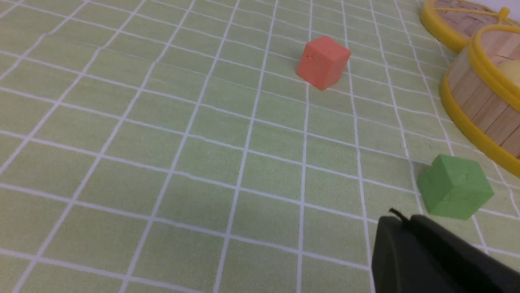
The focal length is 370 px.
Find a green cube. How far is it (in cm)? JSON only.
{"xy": [454, 187], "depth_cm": 26.6}
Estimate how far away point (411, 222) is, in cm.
10.8
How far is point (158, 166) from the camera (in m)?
0.256
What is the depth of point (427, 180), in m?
0.295
